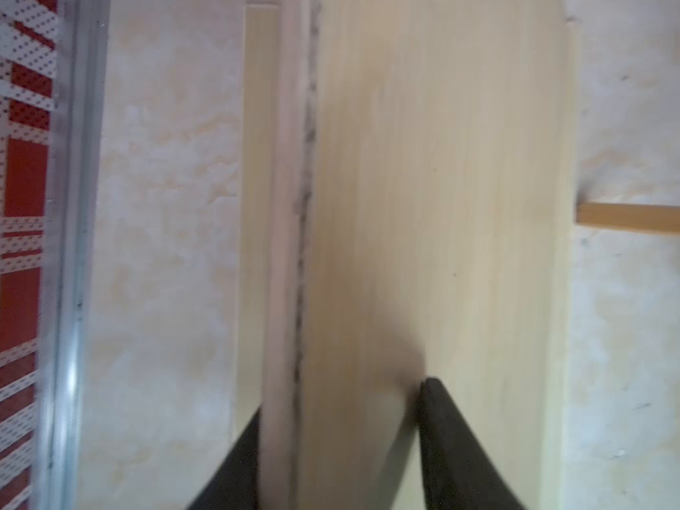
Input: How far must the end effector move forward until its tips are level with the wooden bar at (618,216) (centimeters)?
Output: 17.3 centimeters
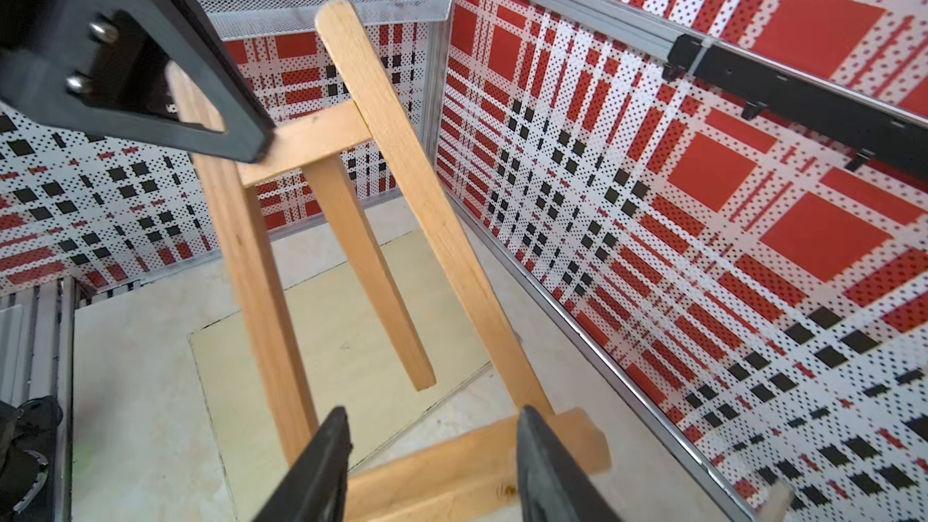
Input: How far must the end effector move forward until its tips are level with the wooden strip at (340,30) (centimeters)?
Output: 10.7 centimeters
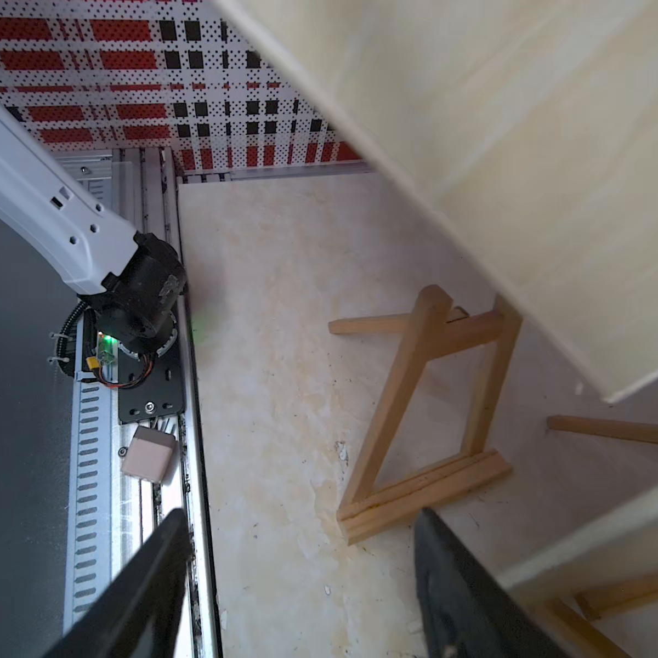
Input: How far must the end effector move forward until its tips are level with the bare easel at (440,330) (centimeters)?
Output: 16.0 centimeters
